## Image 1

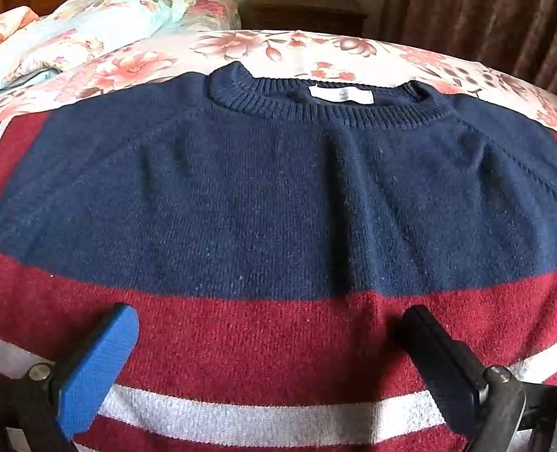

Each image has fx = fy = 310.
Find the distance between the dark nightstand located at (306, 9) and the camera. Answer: Around 106.0 cm
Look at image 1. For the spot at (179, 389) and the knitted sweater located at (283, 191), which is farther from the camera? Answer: The knitted sweater located at (283, 191)
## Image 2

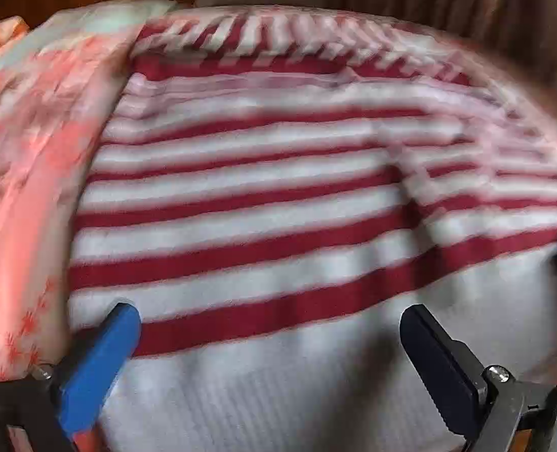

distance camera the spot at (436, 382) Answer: Around 8.1 cm
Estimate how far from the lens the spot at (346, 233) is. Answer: Around 14.8 cm
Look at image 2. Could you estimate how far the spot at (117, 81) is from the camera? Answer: Around 24.5 cm
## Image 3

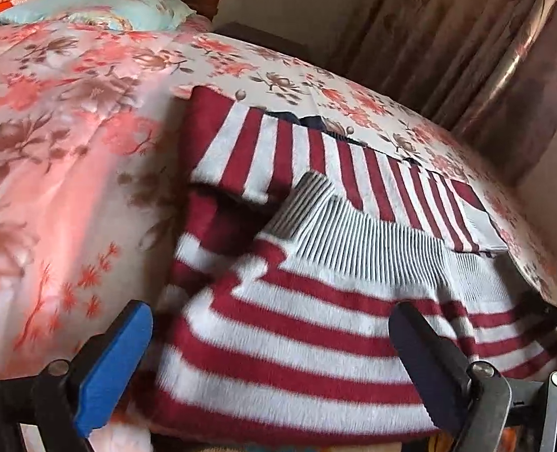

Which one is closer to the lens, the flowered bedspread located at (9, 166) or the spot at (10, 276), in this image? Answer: The spot at (10, 276)
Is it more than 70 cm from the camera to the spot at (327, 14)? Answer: Yep
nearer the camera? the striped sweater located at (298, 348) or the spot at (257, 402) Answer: The spot at (257, 402)
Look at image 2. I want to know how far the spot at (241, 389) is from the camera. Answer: Around 10.1 cm
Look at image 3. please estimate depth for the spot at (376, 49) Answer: Around 123.3 cm
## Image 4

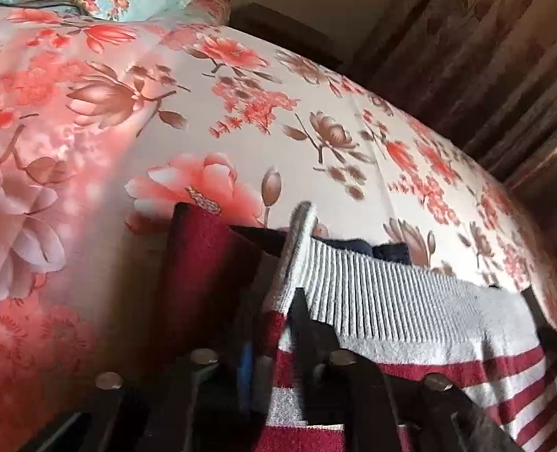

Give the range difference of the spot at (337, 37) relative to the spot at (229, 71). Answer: Around 120.7 cm
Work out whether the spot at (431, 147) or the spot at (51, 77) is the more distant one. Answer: The spot at (431, 147)
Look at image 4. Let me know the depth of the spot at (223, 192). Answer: Around 17.3 cm
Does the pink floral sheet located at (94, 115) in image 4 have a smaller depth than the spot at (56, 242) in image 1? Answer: Nope
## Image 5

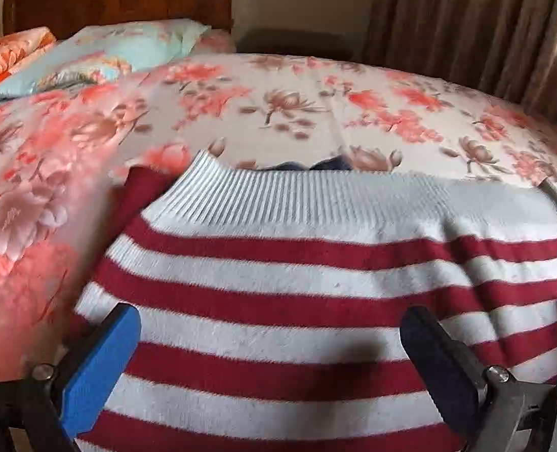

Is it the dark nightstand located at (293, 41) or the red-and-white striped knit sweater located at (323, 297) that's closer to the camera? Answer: The red-and-white striped knit sweater
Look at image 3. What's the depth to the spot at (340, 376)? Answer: Around 14.8 cm
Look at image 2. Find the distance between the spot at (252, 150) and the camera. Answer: Around 18.0 cm
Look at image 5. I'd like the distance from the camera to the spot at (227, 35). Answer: Around 131.7 cm
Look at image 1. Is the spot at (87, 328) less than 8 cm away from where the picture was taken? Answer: Nope
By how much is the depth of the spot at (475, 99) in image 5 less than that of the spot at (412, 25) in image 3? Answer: 56.9 cm
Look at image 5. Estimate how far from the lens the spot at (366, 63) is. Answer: Around 145.7 cm
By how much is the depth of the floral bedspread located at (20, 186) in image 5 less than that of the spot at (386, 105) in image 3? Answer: 39.5 cm
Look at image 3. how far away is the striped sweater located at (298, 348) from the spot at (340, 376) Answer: Around 2.7 cm
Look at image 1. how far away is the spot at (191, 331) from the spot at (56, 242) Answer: Around 8.4 cm
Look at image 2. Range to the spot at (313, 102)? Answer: Around 21.5 cm
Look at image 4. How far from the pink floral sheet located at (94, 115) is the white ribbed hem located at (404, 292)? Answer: Around 20.7 cm
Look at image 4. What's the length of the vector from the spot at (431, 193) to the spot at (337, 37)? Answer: Around 154.1 cm
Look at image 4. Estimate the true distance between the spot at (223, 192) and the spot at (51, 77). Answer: Around 14.6 cm
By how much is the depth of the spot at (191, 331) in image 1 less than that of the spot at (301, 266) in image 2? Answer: 2.5 cm
